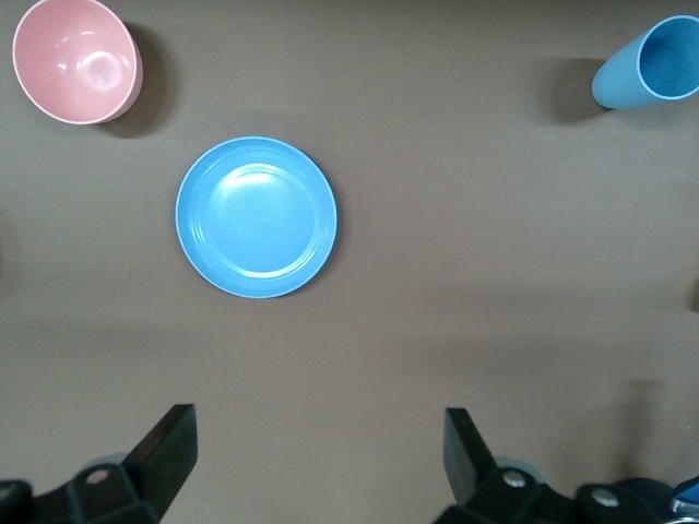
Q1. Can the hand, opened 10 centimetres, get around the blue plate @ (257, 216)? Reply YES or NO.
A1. NO

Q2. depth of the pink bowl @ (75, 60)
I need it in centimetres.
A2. It's roughly 50.3 centimetres from the lens.

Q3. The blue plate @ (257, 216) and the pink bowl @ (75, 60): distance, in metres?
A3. Somewhere around 0.283 metres.

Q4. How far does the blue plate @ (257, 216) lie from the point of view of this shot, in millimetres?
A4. Somewhere near 541 millimetres.

